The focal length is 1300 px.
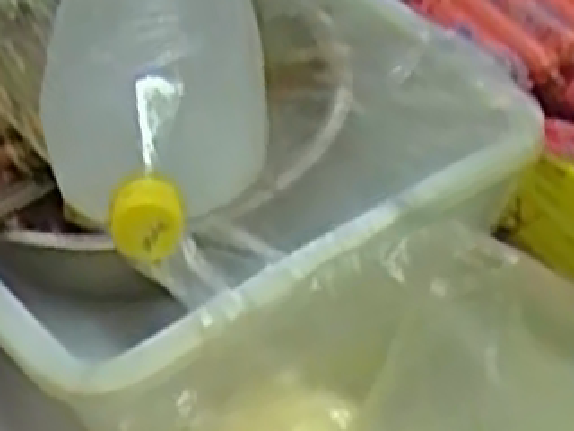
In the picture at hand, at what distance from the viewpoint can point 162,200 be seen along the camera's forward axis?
0.475 meters

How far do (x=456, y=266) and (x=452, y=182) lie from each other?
10.5cm

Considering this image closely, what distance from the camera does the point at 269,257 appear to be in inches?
18.49

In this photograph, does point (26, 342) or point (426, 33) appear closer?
point (26, 342)

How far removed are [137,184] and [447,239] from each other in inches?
4.89

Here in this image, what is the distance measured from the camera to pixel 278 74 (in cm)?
56.4

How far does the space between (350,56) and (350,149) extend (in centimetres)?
5.5

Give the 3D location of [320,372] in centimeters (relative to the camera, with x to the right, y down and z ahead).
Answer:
(1.2, 5.5, 45.5)

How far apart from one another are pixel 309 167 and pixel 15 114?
132 mm

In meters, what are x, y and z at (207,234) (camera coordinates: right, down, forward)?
(-0.031, 0.007, 0.498)

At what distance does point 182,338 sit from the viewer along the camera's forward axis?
1.471ft

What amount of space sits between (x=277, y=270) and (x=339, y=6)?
0.508ft

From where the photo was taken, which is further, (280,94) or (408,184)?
(280,94)

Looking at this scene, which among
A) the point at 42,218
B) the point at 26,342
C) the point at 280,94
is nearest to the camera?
the point at 26,342

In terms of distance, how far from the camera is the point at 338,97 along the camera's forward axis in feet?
1.792

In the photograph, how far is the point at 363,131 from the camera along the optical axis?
52.4 centimetres

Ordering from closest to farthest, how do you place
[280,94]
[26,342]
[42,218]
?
[26,342] → [42,218] → [280,94]

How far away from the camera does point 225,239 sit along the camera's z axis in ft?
1.614

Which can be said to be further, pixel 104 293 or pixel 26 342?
pixel 104 293

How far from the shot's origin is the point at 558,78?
0.620 m

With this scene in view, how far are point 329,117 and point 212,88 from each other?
0.064m

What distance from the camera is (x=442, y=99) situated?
0.517m

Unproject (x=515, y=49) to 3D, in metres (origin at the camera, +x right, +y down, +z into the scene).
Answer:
(0.104, -0.076, 0.611)
